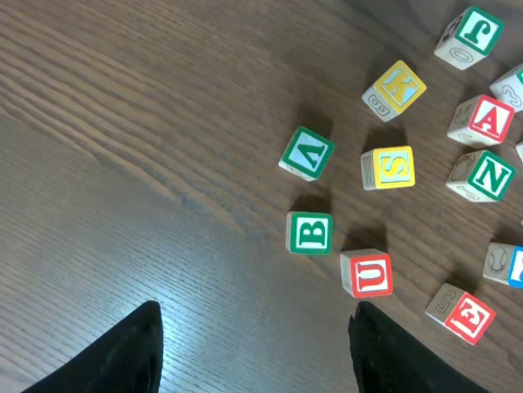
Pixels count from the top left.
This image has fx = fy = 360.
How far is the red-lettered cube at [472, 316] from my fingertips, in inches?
9.4 in from the fingertips.

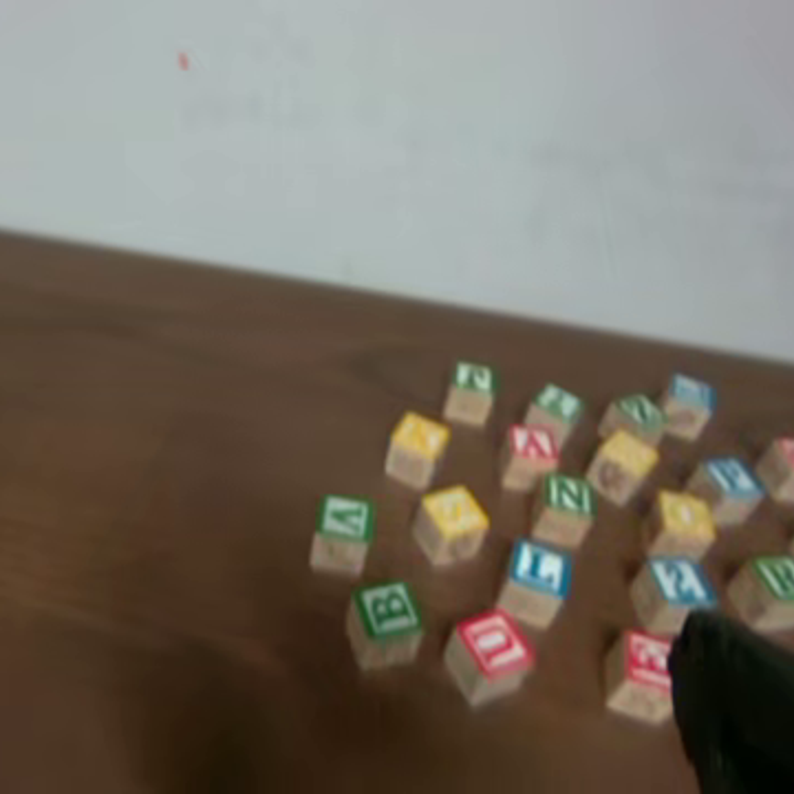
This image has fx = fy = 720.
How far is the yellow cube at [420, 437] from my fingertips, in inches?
14.3 in from the fingertips.

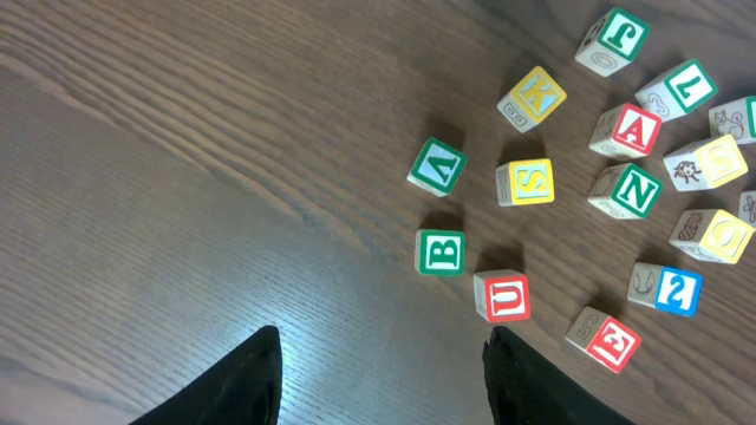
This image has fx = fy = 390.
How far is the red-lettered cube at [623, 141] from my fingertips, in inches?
10.0 in from the fingertips.

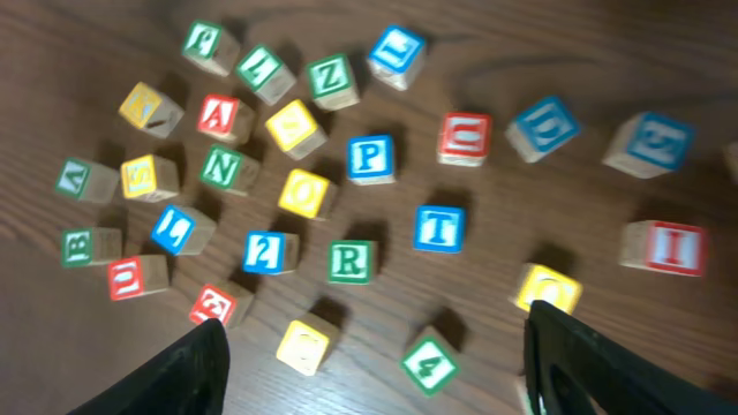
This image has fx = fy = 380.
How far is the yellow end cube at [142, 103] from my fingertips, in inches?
12.2 in from the fingertips.

